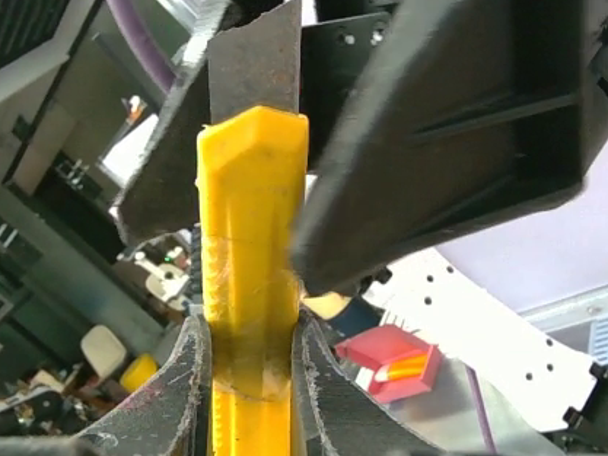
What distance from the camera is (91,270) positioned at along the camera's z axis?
15.910ft

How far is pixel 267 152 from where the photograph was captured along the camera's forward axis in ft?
0.380

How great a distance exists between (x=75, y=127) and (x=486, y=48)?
198.76 inches

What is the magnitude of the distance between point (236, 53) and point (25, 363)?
5.068 m

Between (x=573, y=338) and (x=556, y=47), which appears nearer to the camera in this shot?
(x=556, y=47)

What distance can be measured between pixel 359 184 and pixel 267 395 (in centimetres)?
5.8

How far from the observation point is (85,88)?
4.491 m

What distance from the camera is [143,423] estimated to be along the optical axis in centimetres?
8.2

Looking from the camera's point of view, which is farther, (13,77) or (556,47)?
(13,77)

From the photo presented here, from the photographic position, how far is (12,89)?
428.7 cm

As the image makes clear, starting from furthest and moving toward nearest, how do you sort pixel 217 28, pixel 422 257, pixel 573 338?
pixel 573 338 > pixel 422 257 > pixel 217 28

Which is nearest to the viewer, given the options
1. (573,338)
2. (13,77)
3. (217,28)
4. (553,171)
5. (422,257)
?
(553,171)

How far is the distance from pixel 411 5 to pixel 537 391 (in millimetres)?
428

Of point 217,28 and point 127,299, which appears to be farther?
point 127,299

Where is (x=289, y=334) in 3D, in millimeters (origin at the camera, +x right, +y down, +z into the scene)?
(-3, 25, 132)

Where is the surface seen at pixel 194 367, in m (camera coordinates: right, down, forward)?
(-0.021, 0.027, 0.109)

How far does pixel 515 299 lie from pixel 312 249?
0.829 meters

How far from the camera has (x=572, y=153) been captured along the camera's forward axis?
139 mm

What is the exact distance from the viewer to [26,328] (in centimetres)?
459.4

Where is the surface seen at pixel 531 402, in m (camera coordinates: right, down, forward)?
(0.186, 0.144, 0.471)

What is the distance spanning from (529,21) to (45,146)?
522.3 centimetres

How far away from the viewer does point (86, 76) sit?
4.438 metres

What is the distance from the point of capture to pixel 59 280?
15.712 ft
